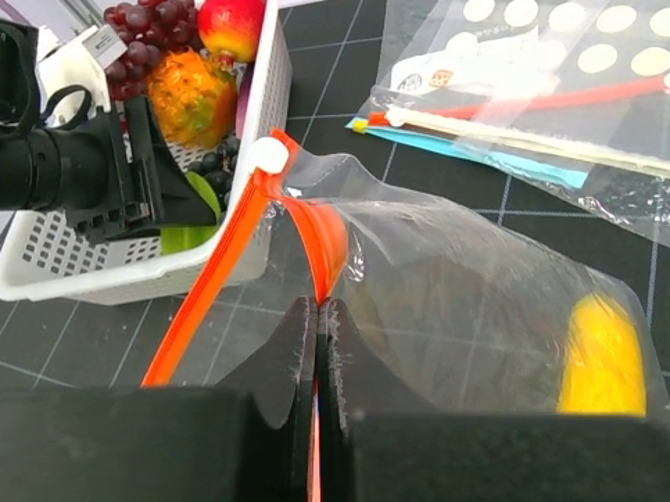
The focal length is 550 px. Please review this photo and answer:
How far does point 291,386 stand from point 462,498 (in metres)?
0.057

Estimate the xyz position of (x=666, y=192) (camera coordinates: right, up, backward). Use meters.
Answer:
(0.225, 0.040, -0.369)

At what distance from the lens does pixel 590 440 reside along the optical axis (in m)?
0.033

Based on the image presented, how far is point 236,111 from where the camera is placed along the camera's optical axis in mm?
568

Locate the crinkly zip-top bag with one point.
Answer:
[465, 279]

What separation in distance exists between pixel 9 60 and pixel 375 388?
0.309 meters

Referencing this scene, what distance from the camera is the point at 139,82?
517 mm

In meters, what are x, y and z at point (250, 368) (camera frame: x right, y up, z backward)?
(-0.015, -0.020, -0.094)

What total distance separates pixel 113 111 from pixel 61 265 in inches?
8.15

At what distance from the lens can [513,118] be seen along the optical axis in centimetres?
44.4

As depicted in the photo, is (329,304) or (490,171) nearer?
(329,304)

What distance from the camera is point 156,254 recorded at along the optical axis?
54.8 centimetres

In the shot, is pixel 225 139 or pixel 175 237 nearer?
pixel 175 237

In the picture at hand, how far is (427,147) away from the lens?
0.474m

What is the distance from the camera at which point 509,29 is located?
493 mm

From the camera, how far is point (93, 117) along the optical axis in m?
0.388

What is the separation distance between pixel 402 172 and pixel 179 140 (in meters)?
0.236

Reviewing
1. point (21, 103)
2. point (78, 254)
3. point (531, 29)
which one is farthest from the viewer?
point (78, 254)
